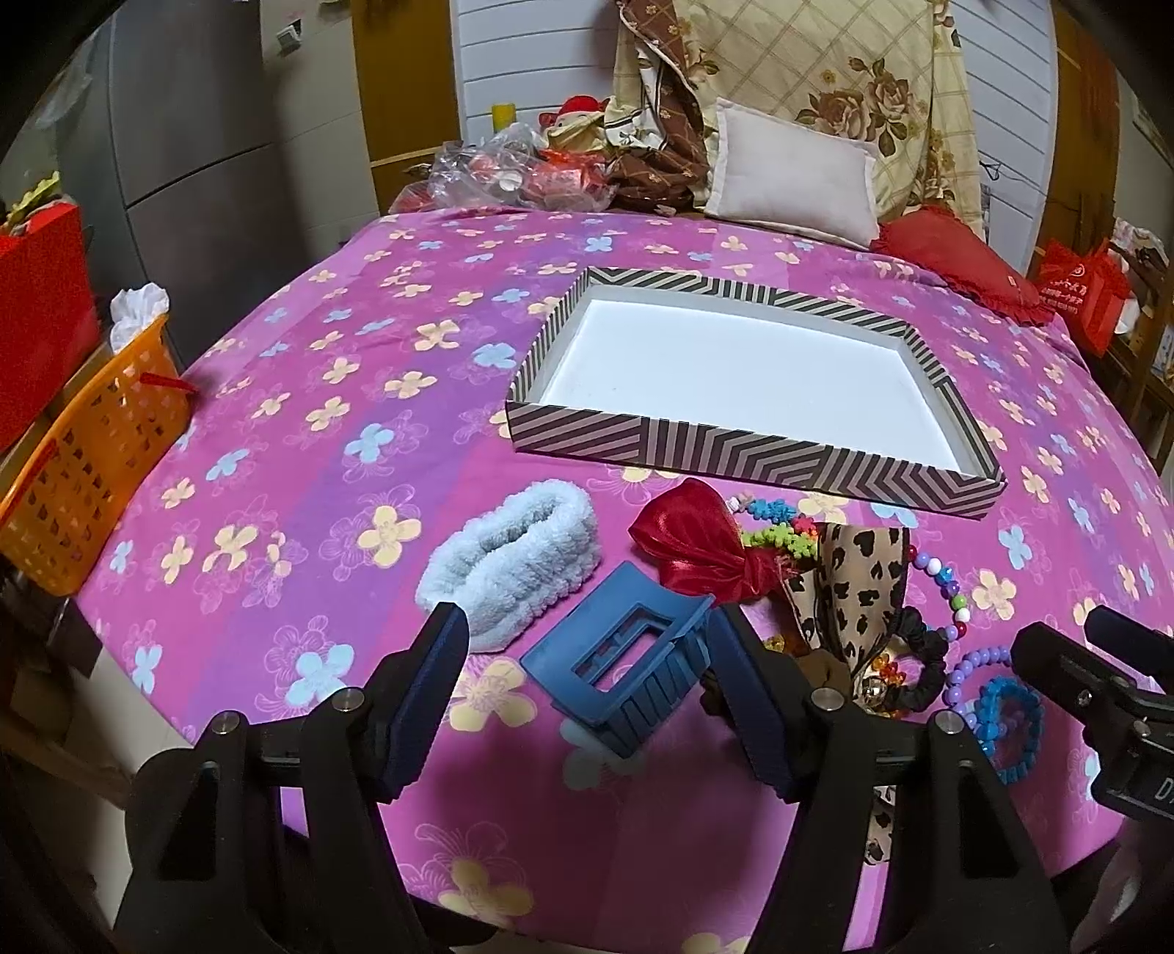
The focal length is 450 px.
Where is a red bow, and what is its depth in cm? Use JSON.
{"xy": [687, 528], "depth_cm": 20.6}
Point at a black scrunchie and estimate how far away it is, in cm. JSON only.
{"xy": [927, 643], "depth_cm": 15.9}
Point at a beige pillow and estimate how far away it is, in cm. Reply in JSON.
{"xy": [789, 177], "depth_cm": 73.0}
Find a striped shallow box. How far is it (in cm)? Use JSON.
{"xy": [540, 428], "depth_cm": 25.5}
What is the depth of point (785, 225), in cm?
76.4
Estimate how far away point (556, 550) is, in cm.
17.9
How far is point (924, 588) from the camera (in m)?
0.196
